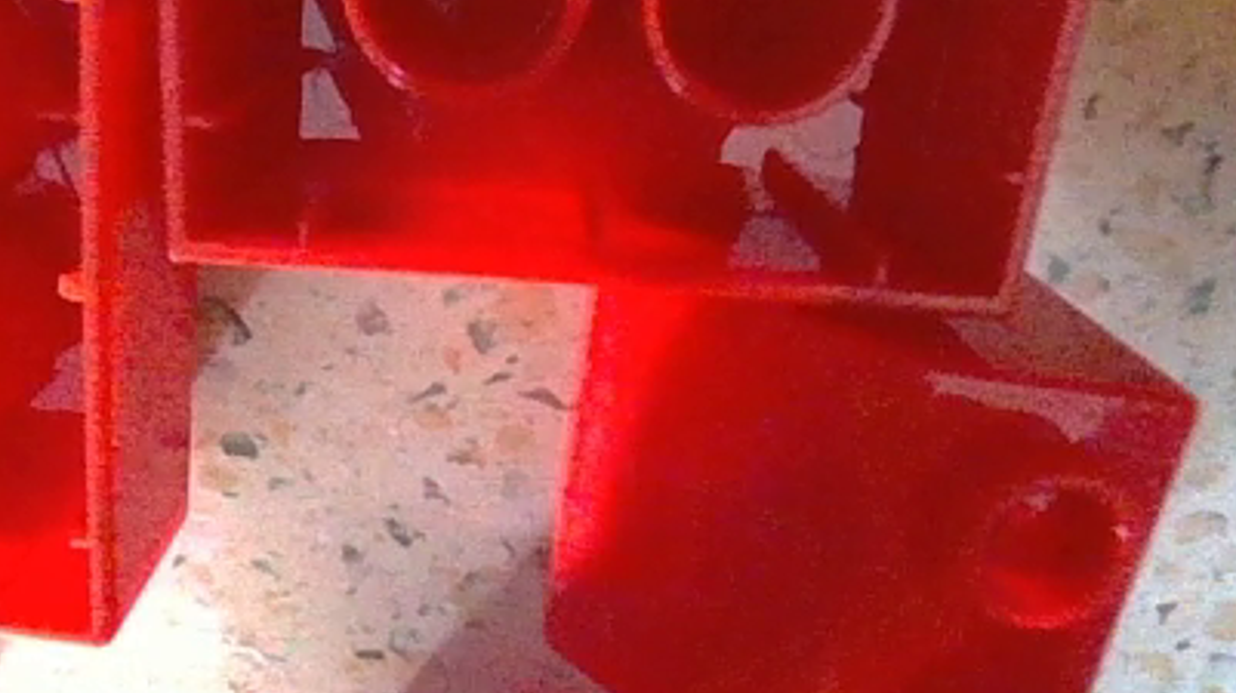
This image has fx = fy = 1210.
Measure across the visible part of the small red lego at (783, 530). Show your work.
Physical size ≈ 3.7 cm
Edges: (564, 493), (1126, 589)
Size in pixels = sqrt((1126 - 564)^2 + (589 - 493)^2) = 570 px
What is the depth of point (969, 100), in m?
0.068
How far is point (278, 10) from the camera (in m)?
0.074
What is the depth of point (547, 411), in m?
0.096
